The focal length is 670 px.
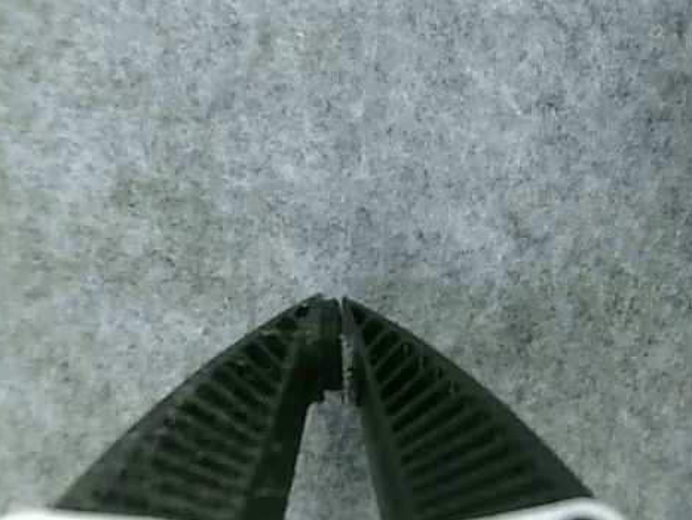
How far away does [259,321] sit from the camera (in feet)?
0.458

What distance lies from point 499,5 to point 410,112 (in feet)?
0.102

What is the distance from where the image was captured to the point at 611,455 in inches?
5.65

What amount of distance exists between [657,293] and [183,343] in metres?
0.101

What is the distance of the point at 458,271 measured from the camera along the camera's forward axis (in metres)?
0.143

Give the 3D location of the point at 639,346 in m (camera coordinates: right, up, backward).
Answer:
(0.063, -0.019, -0.144)

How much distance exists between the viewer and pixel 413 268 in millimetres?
142

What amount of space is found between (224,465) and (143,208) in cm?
6.5

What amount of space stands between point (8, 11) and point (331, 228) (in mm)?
78

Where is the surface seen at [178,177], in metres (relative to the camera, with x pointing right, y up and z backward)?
(-0.034, 0.017, -0.139)

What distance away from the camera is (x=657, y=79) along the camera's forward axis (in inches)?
5.74

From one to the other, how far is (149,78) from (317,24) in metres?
0.036

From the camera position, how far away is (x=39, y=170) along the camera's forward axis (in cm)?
13.7

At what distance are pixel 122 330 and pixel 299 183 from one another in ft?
0.150

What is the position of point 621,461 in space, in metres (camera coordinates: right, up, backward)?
(0.059, -0.043, -0.144)

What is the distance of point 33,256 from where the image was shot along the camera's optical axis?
13.7 cm

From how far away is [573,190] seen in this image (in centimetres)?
14.5

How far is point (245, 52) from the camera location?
14.0 centimetres
